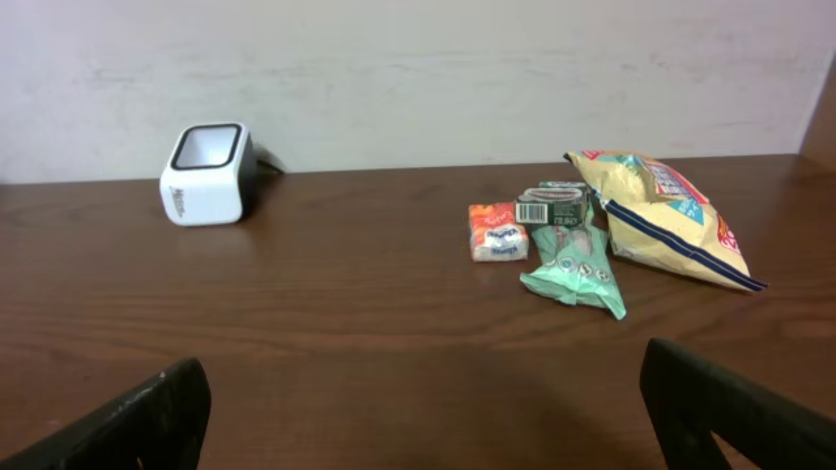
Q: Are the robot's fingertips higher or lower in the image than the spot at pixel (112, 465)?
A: higher
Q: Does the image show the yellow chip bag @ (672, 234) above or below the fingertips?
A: above
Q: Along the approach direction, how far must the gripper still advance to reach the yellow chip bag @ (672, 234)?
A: 24.6 centimetres
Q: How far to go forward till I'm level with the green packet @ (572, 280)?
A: 22.1 centimetres
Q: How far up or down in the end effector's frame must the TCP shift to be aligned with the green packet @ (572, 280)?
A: 10.3 centimetres down
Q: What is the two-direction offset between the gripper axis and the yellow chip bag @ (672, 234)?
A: 21.1 centimetres right, 7.4 centimetres down
